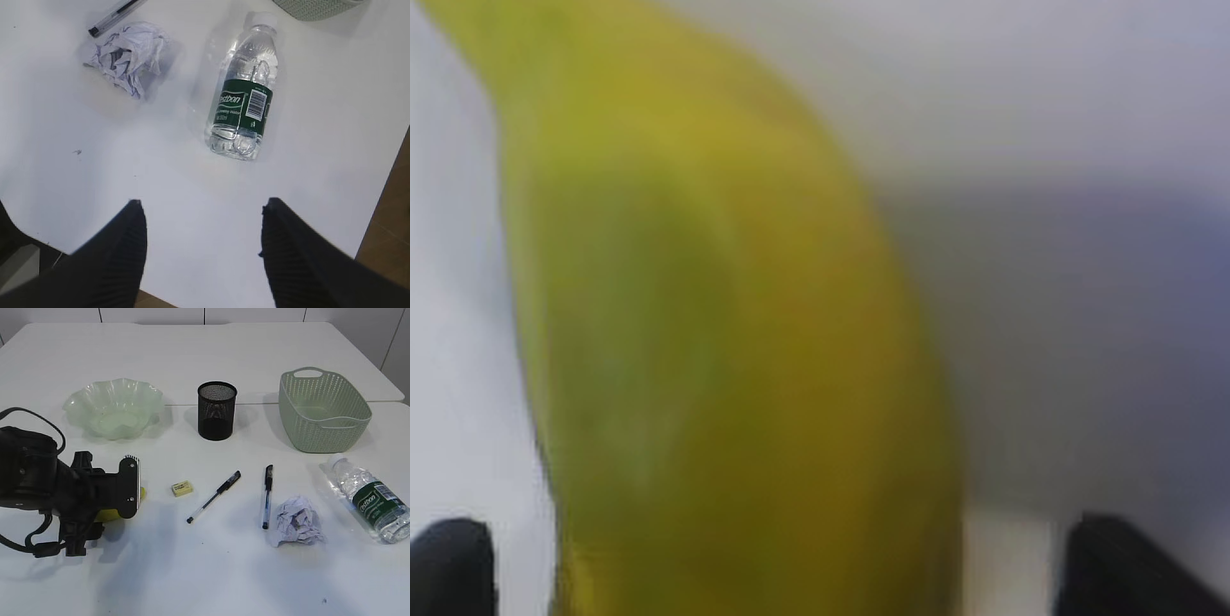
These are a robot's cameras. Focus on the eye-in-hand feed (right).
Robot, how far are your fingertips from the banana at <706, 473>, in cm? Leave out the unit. 2.9
